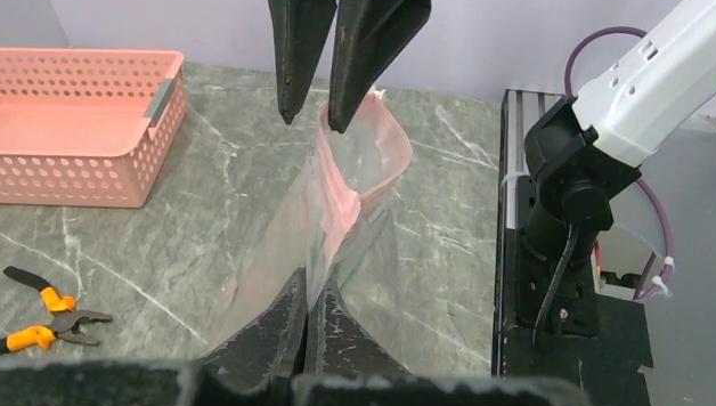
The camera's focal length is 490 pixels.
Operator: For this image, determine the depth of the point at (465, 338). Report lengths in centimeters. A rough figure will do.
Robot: 43
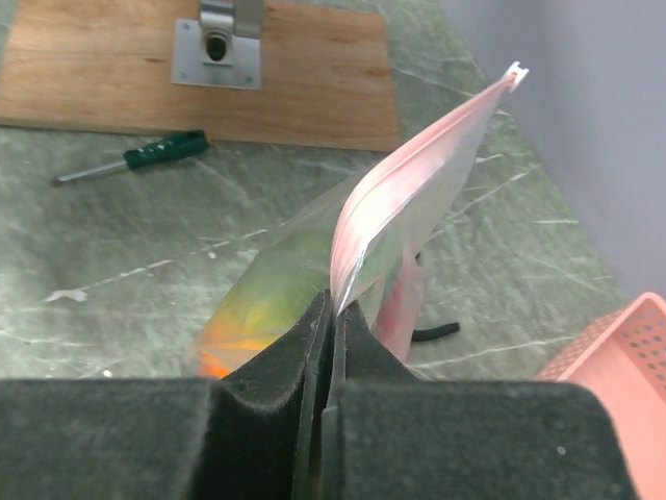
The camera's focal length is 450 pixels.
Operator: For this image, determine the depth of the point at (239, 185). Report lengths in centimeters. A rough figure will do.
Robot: 50
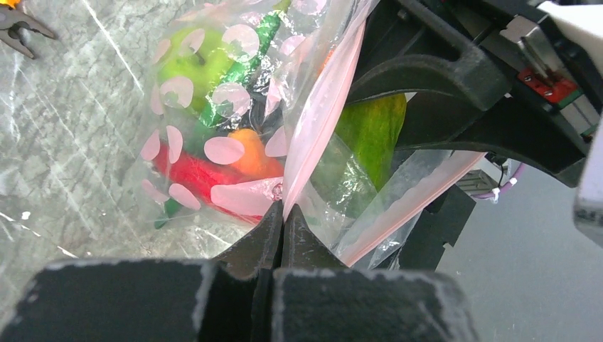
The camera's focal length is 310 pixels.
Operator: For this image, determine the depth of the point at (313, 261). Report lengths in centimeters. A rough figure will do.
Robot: 8
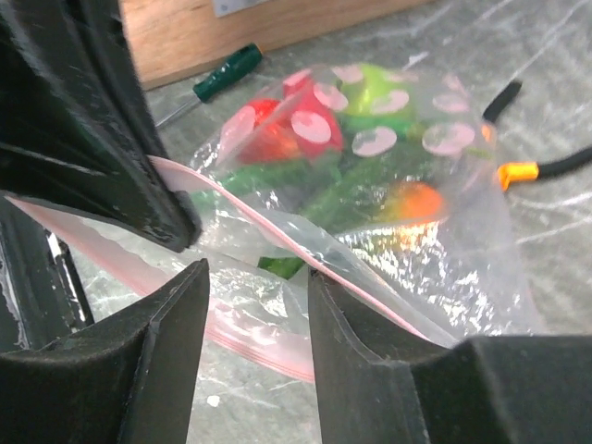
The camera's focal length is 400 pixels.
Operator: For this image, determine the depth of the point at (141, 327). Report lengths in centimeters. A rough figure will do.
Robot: 8
